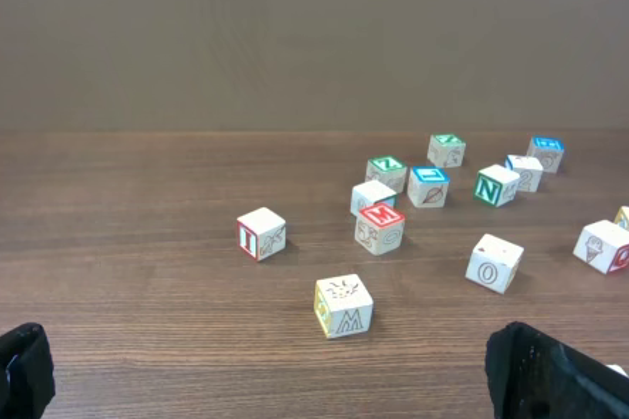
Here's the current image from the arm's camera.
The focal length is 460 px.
To line the gripper up with the cream cube at (606,247), it needs to move 267 mm right.
To center on the pale wooden cube at (344,304), the arm must translate right.
Along the gripper's pointing direction, the pale wooden cube at (344,304) lies ahead of the fingertips by 170 mm.
The camera's distance to the cream cube at (606,247) comes out to 370 mm.
